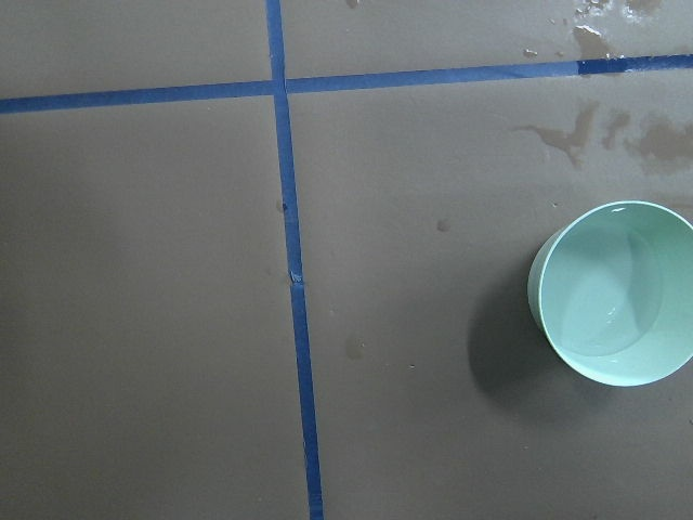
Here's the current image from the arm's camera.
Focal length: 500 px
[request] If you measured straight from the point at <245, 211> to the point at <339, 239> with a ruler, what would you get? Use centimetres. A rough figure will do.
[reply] Approx. 7 cm
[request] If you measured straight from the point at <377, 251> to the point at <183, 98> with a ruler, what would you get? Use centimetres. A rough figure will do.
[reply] Approx. 17 cm
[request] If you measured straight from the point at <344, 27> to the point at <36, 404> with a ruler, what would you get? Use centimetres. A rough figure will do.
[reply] Approx. 33 cm
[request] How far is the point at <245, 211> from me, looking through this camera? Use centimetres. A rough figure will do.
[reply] Approx. 35 cm
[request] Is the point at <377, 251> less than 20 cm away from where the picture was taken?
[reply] No
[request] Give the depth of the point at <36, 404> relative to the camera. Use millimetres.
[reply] Approx. 344 mm
